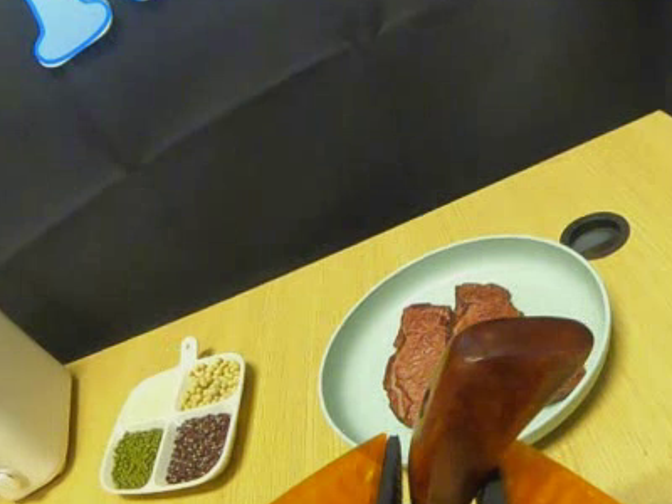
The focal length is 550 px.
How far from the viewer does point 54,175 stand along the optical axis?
1.995ft

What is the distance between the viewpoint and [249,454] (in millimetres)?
373

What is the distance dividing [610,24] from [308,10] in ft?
1.093

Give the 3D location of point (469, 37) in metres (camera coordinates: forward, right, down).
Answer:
(0.518, 0.136, -0.258)

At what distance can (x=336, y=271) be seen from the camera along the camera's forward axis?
1.668 ft

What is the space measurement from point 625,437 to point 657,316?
90mm

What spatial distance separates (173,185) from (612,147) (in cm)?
48.3

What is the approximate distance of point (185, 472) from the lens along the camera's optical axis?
372mm

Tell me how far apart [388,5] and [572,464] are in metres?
0.504

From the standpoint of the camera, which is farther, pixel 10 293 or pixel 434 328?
pixel 10 293

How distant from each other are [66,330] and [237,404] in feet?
1.480

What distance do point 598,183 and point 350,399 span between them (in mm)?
276

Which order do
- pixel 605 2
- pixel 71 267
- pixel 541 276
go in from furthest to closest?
pixel 71 267
pixel 605 2
pixel 541 276

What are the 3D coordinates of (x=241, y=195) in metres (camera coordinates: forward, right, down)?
(0.630, -0.114, -0.074)

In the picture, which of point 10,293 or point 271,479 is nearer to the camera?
point 271,479

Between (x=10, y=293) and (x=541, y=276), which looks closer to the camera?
(x=541, y=276)

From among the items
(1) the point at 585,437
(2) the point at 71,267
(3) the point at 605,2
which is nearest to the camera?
(1) the point at 585,437

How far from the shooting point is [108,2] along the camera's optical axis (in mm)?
514

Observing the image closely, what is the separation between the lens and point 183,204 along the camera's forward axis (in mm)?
635

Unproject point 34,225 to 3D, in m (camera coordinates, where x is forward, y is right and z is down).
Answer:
(0.638, -0.406, -0.030)

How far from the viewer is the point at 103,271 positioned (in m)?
0.677

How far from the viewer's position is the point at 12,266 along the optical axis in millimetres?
664

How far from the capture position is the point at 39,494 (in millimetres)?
457
